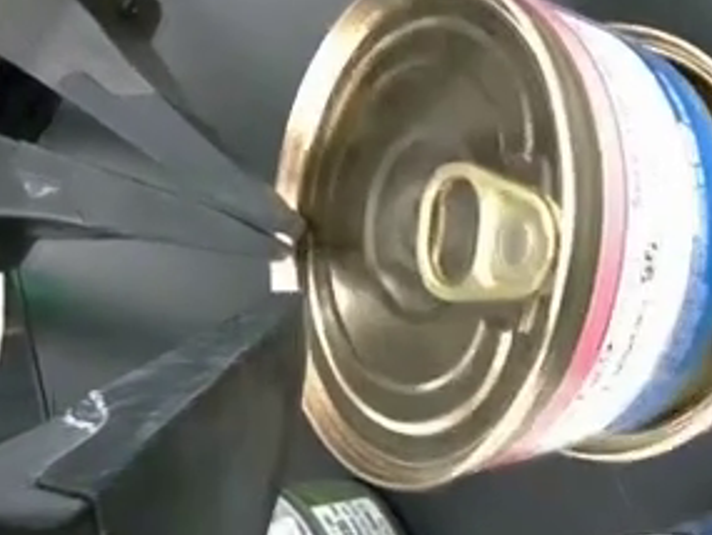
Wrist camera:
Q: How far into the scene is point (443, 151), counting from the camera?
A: 0.134 m
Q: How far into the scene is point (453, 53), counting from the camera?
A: 0.130 m
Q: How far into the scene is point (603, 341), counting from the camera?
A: 0.115 m
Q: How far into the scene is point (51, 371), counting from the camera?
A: 0.548 m
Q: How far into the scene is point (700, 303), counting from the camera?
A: 0.123 m
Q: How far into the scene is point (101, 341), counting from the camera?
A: 0.480 m
